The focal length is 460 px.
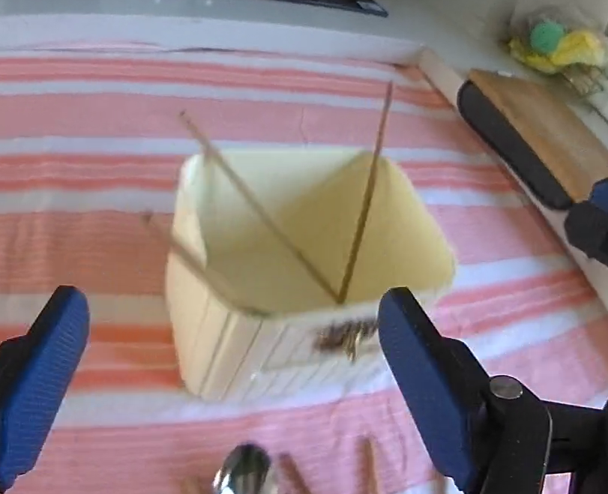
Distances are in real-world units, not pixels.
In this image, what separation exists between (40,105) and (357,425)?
0.449m

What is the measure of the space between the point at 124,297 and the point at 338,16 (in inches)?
23.36

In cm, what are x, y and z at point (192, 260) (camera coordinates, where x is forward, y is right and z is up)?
(24.3, -5.9, -0.8)

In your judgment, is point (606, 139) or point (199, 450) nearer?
point (199, 450)

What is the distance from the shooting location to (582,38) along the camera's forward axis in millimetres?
702

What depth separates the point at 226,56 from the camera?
0.608 m

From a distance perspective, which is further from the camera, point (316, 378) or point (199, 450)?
point (316, 378)

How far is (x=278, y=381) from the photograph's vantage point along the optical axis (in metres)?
0.302

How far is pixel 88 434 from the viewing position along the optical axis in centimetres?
26.3

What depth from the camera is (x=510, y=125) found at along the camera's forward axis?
1.991 feet

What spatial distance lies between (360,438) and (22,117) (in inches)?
17.64

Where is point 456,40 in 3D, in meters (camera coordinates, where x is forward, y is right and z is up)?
(0.809, 0.313, 0.386)

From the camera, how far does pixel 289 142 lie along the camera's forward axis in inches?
20.59

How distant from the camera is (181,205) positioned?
0.268 metres

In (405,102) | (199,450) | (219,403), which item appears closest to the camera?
(199,450)

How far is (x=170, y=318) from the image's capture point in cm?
33.7

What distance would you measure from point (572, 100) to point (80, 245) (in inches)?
36.57

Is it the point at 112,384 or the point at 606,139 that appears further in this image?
the point at 606,139

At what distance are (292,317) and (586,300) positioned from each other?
1.493 ft

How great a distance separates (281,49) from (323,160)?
1.302 feet

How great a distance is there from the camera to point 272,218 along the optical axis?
342 mm

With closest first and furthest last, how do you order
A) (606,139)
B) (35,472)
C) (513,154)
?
(35,472) → (513,154) → (606,139)

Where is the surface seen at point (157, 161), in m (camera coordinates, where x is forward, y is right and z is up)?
(0.438, -0.145, 0.083)
